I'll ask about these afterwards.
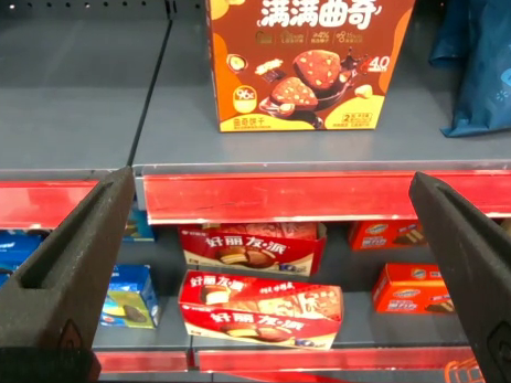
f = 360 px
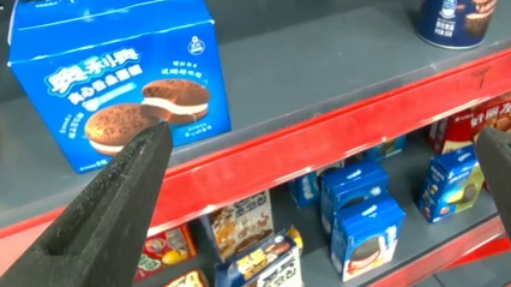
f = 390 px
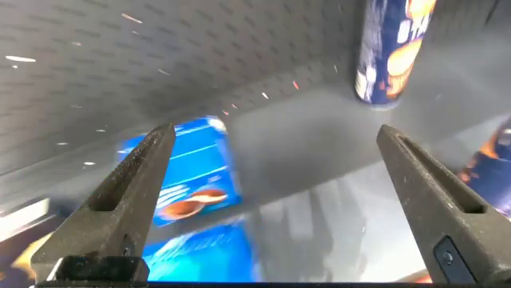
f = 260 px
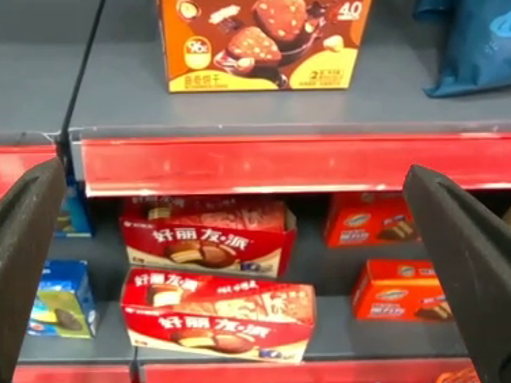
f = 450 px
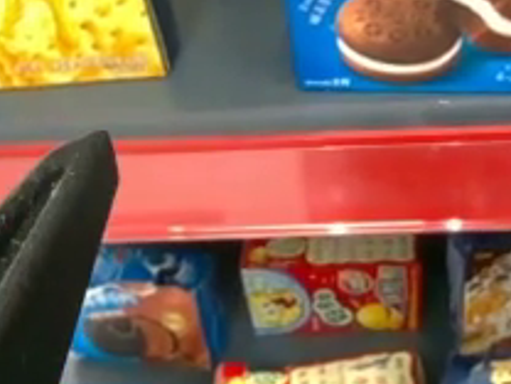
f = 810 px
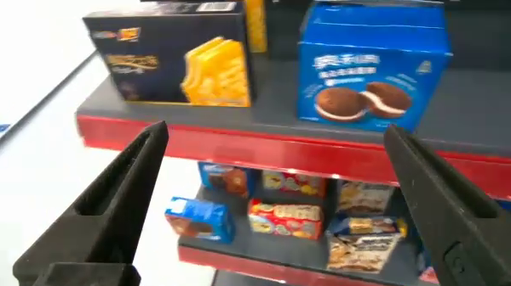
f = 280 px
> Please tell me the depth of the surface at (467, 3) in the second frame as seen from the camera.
31.7 centimetres
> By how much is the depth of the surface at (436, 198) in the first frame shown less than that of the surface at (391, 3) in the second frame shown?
31.2 centimetres
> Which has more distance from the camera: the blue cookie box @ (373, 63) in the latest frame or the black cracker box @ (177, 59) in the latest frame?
The black cracker box
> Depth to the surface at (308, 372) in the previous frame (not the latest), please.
59.2 centimetres
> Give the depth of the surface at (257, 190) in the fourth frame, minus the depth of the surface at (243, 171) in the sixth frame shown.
-31.9 centimetres
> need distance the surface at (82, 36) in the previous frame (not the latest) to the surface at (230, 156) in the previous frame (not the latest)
7.5 centimetres
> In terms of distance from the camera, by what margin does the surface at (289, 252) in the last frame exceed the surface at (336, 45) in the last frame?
37.4 centimetres
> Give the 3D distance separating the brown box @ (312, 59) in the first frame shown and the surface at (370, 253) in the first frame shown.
50.9 centimetres
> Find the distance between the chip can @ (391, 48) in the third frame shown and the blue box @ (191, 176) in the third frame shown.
27.3 centimetres
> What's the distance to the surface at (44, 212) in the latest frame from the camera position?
135.8 centimetres
